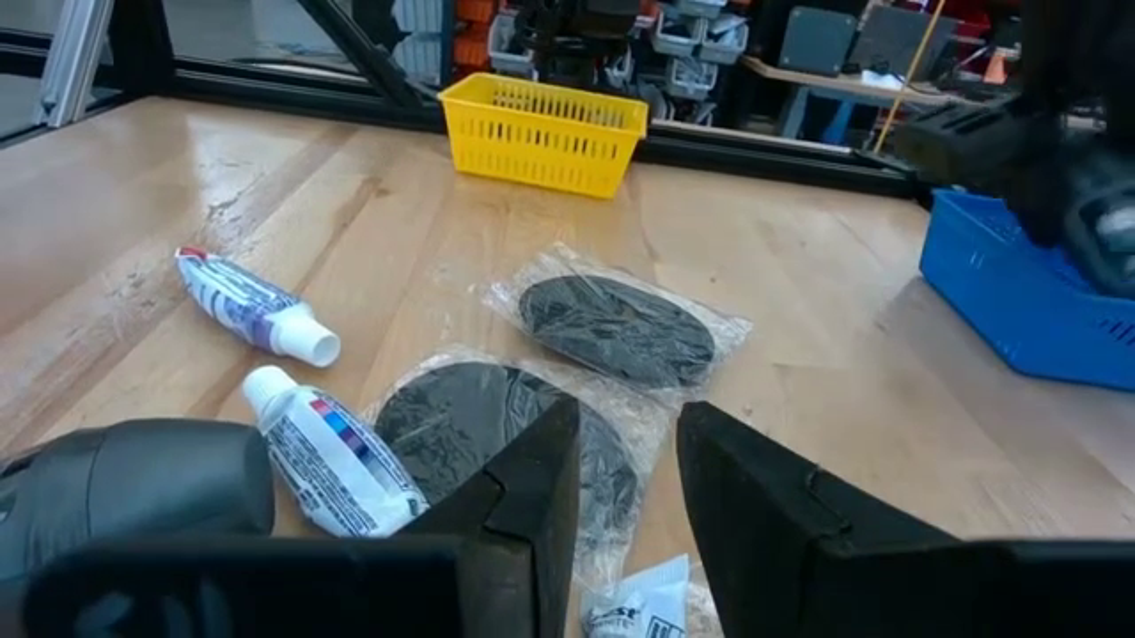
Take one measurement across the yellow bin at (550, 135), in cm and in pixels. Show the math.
Physical size ≈ 13.7 cm
Edge pixels: (445, 117), (632, 151)
Size in the image = √((632 - 445)² + (151 - 117)²) = 190 px
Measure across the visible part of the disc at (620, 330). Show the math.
Physical size ≈ 9.7 cm
Edge pixels: (524, 293), (708, 364)
Size in the image = √((708 - 524)² + (364 - 293)²) = 197 px
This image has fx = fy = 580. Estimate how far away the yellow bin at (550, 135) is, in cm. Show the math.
Distance from the camera = focal length × physical size / size in the image = 580 × 13.7 / 190 = 41.8 cm
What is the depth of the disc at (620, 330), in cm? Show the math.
Distance from the camera = focal length × physical size / size in the image = 580 × 9.7 / 197 = 28.6 cm
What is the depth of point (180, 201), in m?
0.344
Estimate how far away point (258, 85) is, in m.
0.502
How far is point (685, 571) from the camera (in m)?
0.179
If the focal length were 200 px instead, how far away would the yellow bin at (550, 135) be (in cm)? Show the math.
Distance from the camera = focal length × physical size / size in the image = 200 × 13.7 / 190 = 14.4 cm
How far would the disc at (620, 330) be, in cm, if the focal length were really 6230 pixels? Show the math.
Distance from the camera = focal length × physical size / size in the image = 6230 × 9.7 / 197 = 306.8 cm
